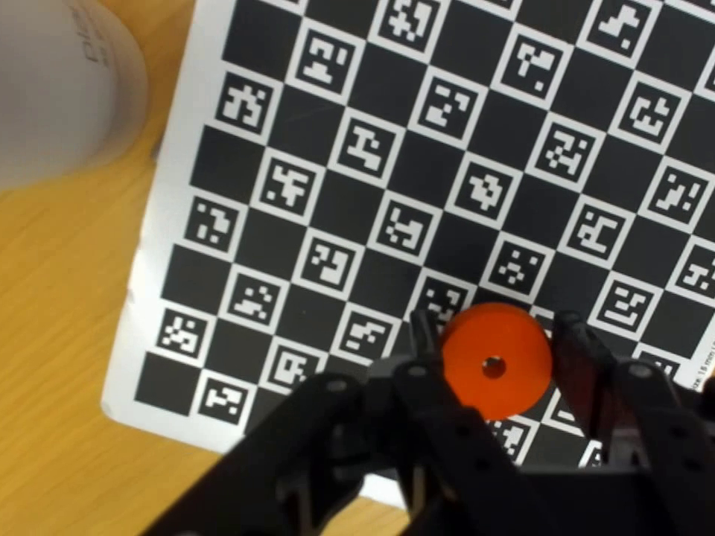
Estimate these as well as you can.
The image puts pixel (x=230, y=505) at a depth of 86 millimetres.
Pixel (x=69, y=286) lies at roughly 215 millimetres from the camera.
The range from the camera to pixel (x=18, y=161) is 140 millimetres.
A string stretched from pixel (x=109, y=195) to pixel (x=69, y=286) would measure 40 millimetres.
